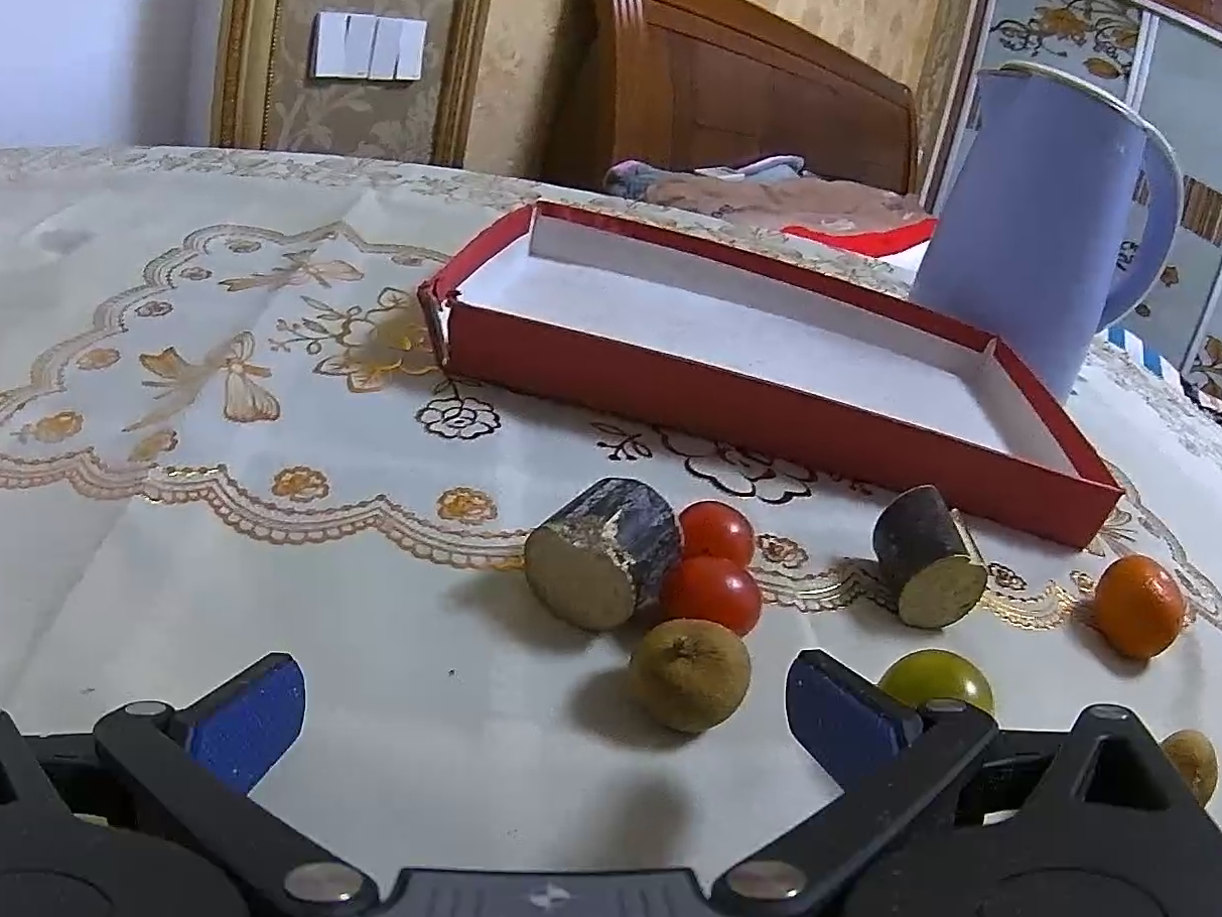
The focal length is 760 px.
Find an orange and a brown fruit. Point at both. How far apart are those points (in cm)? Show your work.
Orange: at (1138, 606), depth ≈ 22.6 cm
Brown fruit: at (691, 676), depth ≈ 17.0 cm
Gap across the image ≈ 19.9 cm
Depth gap = 22.6 − 17.0 = 5.6 cm
Straight-line distance = √(gap across the image² + depth gap²) = √(19.9² + 5.6²) = 20.7 cm
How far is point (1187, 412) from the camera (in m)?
0.599
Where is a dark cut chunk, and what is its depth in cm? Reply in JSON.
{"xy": [598, 555], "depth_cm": 18.8}
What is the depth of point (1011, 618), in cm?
24.3
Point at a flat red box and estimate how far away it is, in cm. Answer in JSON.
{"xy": [766, 413], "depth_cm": 28.9}
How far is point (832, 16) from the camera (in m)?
1.767
